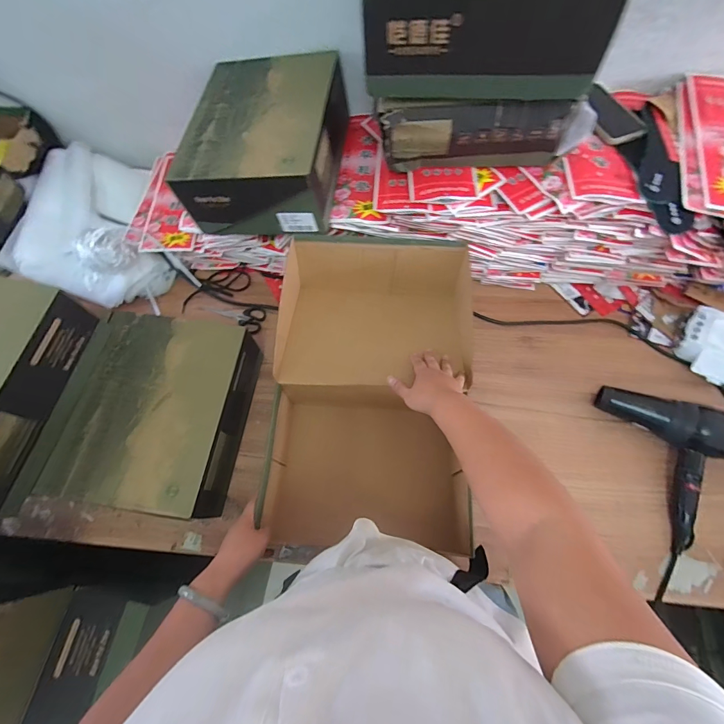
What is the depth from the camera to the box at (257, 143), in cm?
68.5
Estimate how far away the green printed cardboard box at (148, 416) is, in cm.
65.9
